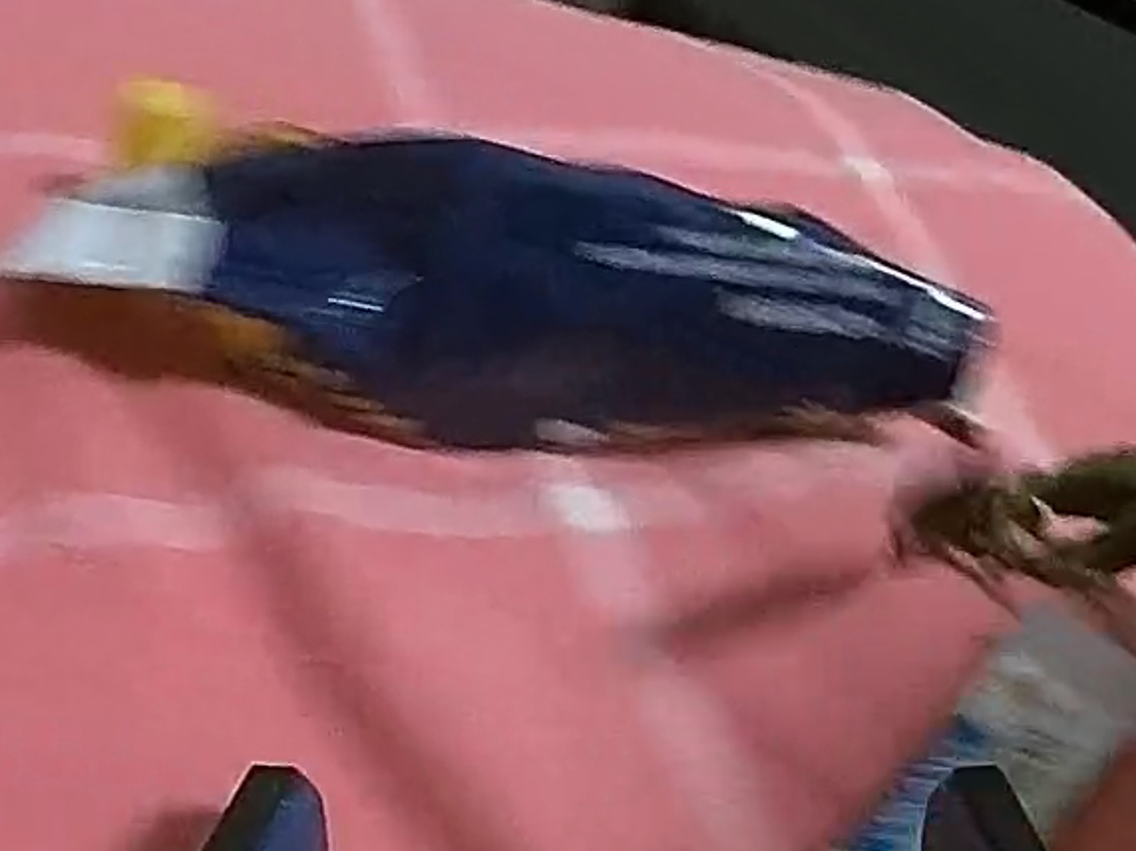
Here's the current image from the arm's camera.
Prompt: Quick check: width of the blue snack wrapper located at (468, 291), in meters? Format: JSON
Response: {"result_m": 0.045}

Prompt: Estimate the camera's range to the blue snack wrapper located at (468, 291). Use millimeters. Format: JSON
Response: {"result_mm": 171}

